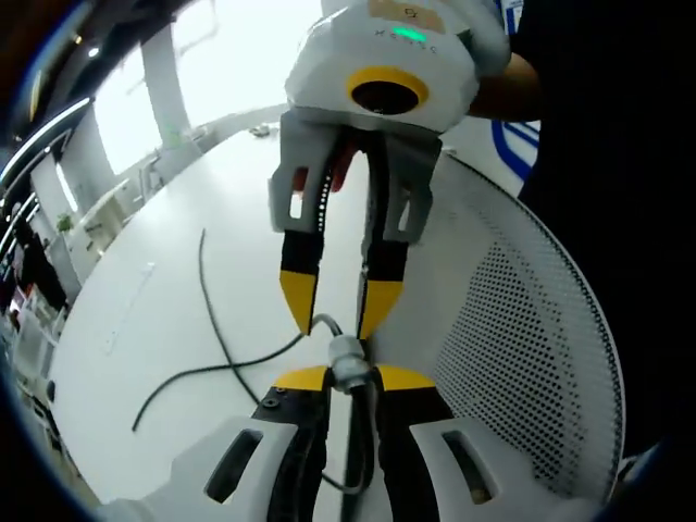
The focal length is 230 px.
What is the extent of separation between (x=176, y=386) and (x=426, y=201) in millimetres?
423

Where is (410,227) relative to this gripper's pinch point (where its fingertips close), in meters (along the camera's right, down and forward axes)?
(0.030, -0.078, 0.009)

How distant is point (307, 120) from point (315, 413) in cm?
12.6

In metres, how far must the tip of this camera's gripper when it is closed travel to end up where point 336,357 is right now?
0.014

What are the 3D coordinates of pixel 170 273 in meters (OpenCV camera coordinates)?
(-0.445, 0.025, 0.439)

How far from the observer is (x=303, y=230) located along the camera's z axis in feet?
0.393

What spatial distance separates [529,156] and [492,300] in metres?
1.837

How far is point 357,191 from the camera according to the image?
58.1 cm

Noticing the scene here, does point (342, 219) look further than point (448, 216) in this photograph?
Yes

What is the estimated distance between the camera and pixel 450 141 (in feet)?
6.313

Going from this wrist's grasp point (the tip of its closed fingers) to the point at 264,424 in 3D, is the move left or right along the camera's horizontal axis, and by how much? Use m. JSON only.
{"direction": "left", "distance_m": 0.029}

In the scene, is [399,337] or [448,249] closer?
[448,249]

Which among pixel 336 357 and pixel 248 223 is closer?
pixel 336 357

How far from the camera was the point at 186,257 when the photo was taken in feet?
1.553

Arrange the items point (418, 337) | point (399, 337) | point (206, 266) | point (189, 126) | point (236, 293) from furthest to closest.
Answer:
point (189, 126) → point (206, 266) → point (236, 293) → point (399, 337) → point (418, 337)

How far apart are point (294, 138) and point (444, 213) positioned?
0.149 metres

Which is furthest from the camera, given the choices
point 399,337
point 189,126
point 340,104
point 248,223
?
point 189,126

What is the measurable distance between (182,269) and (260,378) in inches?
14.14

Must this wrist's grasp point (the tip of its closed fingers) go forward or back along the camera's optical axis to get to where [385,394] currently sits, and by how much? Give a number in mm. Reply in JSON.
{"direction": "back", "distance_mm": 36}

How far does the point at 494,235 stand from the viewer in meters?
0.145

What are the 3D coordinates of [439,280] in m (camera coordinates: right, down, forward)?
(0.082, 0.015, 0.201)

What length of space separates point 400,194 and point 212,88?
9.469 ft

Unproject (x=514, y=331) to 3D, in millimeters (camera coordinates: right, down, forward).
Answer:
(107, 45, 118)

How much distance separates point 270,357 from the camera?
29.5 cm

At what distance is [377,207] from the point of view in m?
0.123

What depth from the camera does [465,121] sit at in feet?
5.644

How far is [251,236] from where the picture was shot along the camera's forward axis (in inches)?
19.47
